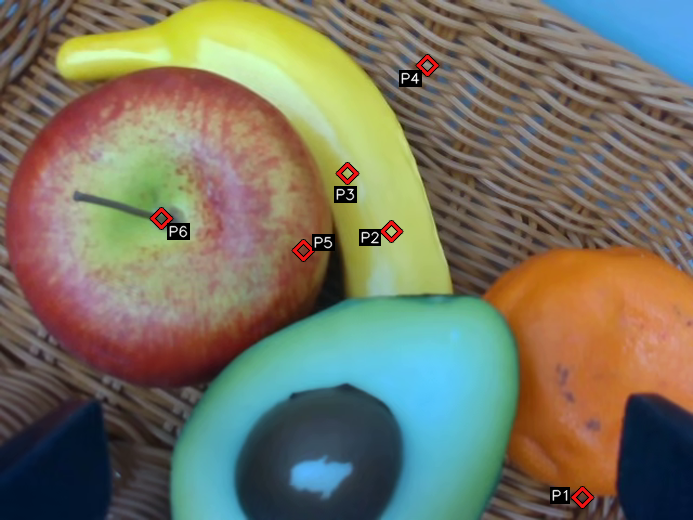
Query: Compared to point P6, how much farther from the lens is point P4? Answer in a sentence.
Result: The additional distance from the camera to point P4, beyond point P6, is 6.4 centimeters.
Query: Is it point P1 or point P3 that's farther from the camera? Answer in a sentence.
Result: Between point P1 and point P3, the greater distance from the camera belongs to point P1.
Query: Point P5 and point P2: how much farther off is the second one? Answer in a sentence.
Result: With point P5 set to zero depth, point P2 sits at 3.4 centimeters.
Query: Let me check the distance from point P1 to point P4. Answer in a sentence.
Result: Measured point to point, point P1 and point P4 are 15.3 centimeters apart.
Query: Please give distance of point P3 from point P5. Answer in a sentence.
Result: The distance of point P3 from point P5 is about 4.3 centimeters.
